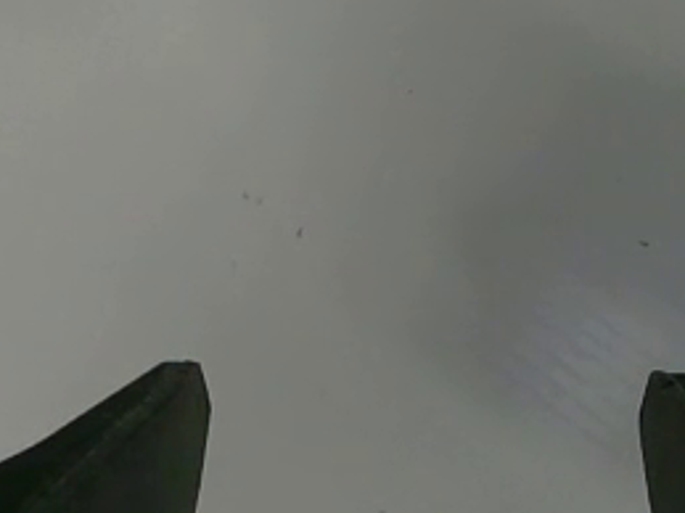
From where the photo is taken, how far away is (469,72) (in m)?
0.25

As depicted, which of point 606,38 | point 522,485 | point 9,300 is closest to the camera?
point 606,38

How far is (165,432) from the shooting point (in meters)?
0.13

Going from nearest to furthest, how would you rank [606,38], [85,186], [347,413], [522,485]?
1. [606,38]
2. [522,485]
3. [347,413]
4. [85,186]

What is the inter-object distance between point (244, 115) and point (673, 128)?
0.11m

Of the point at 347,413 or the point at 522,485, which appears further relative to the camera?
the point at 347,413

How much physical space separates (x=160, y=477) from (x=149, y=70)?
0.599 feet

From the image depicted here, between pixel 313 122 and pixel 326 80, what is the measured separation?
0.038 feet

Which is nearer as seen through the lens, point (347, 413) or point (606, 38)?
point (606, 38)

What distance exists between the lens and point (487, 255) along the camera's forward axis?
255mm

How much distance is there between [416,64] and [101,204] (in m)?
0.11

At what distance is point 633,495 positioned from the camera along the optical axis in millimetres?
253

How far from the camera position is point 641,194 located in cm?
23.3

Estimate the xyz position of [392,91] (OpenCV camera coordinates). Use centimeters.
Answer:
(1.3, -4.1, 25.7)

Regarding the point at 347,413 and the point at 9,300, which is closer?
the point at 347,413

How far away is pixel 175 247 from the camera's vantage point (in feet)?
0.98

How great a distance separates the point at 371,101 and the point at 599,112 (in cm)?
5.8

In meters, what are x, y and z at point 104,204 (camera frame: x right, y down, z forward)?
(-0.068, -0.015, 0.309)

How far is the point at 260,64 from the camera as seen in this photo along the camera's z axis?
272mm

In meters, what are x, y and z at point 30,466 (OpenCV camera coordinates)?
(-0.031, 0.021, 0.106)

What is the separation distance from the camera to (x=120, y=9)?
11.37 inches

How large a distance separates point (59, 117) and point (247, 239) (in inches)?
2.73

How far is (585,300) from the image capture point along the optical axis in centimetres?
24.6
